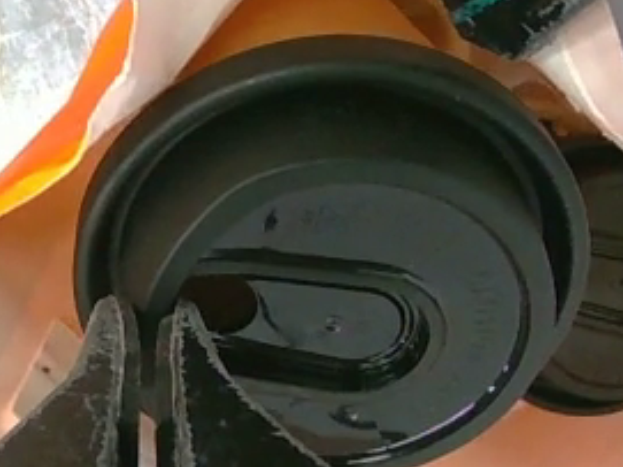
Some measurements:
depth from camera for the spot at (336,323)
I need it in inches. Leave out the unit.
6.1
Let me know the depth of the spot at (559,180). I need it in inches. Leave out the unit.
6.0
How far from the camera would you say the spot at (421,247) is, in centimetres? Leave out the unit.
14.5
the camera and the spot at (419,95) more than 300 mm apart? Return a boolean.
false
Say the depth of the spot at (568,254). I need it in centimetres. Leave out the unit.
16.0
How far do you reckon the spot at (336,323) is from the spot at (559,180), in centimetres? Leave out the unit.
4.3
